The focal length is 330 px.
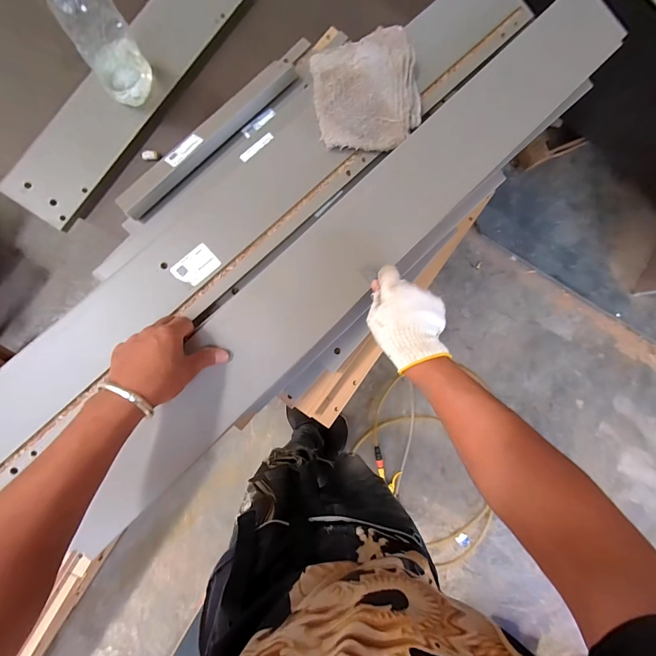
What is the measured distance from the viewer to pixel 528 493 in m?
0.309

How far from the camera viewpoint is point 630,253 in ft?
4.386

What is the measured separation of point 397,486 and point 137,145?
1300 mm

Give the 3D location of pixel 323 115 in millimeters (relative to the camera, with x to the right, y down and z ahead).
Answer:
(-7, -306, 474)

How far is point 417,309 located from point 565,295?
1.252 meters

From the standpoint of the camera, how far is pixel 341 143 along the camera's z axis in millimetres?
482

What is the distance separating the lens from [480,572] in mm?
1259

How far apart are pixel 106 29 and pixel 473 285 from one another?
1.164 metres

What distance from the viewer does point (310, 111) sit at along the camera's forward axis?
0.488 metres

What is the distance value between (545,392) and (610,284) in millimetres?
538

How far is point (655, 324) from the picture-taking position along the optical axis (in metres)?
1.329

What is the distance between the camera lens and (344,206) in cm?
46.9

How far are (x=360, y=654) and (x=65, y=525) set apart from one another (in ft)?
0.883

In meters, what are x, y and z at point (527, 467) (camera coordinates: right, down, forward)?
(0.191, 0.134, 0.315)

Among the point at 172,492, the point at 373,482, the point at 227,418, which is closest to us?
the point at 227,418

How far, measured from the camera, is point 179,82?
23.43 inches

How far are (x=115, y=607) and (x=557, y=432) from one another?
1702 millimetres

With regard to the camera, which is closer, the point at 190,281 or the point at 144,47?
the point at 190,281

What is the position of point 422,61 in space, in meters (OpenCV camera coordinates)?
(0.150, -0.420, 0.520)

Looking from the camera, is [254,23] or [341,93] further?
[254,23]

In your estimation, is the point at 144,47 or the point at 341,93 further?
the point at 144,47

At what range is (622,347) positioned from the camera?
135.2 cm

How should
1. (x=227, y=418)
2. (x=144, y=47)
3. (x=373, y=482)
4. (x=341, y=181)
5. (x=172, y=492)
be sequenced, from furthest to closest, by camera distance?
(x=172, y=492)
(x=373, y=482)
(x=144, y=47)
(x=341, y=181)
(x=227, y=418)
